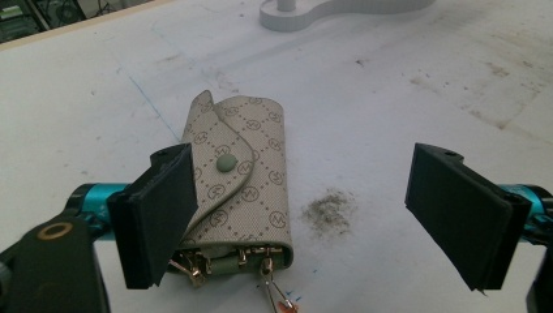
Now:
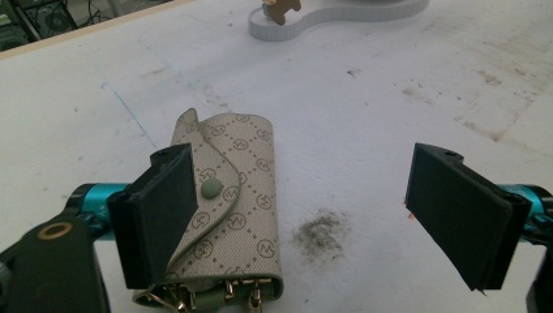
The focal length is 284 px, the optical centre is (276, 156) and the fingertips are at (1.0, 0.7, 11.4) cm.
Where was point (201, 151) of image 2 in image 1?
[216, 129]
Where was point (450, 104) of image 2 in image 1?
[457, 94]
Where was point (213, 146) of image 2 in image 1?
[227, 125]
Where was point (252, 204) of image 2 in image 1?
[265, 179]
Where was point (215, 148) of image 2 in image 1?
[230, 126]
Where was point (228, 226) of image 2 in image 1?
[242, 198]
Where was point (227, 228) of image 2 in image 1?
[241, 200]
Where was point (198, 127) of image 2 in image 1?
[213, 107]
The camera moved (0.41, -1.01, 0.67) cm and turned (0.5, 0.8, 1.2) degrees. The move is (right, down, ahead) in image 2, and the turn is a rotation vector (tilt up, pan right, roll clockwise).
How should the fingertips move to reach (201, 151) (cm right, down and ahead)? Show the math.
Match in image 1: (216, 129)
Lens distortion: small
Corrected for the turn = (216, 129) rotated by (-0.5, -0.8, -1.2) degrees = (211, 133)
Shift in y = 133 - 151 = -18 px
Pixels from centre = 133 - 156 = -23 px
Depth = (focal length * move down - pixels from centre * move ahead) / shift = (284 * (-1.01) - (-23) * 0.67) / (-18) = (-286.84 - (-15.41)) / (-18) = -271.43 / (-18) = 15.1 cm
Right of the camera = (x - centre x) * depth / focal length = (201 - 276) * 15.1 / 284 = -4.0 cm
Down from the camera = (y - centre y) * depth / focal length = (151 - 156) * 15.1 / 284 = -0.3 cm
Offset = (right, down, depth) - fingertips = (-4.0, -0.3, 15.1) - (1.0, 0.7, 11.4) = (-5.0, -1.0, 3.7) cm
Between the fingers? no
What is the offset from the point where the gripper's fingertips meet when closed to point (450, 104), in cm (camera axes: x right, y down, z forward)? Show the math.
Match in image 1: (457, 94)
Lens distortion: small
Corrected for the turn = (457, 94) rotated by (-0.5, -0.8, -1.2) degrees = (450, 93)
Shift in y = 93 - 104 = -11 px
Pixels from centre = 93 - 156 = -63 px
Depth = (focal length * move down - pixels from centre * move ahead) / shift = (284 * (-1.01) - (-63) * 0.67) / (-11) = (-286.84 - (-42.21)) / (-11) = -244.63 / (-11) = 22.2 cm
Right of the camera = (x - centre x) * depth / focal length = (450 - 276) * 22.2 / 284 = 13.6 cm
Down from the camera = (y - centre y) * depth / focal length = (104 - 156) * 22.2 / 284 = -4.1 cm
Offset = (right, down, depth) - fingertips = (13.6, -4.1, 22.2) - (1.0, 0.7, 11.4) = (12.6, -4.8, 10.8) cm
Between the fingers? no
